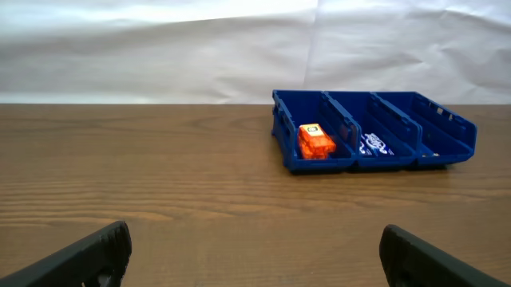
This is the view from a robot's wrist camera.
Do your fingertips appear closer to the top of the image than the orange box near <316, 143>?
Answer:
no
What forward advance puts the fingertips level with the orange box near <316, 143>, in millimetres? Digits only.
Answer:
291
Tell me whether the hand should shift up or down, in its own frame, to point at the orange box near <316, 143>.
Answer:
down
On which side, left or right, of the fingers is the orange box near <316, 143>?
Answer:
right
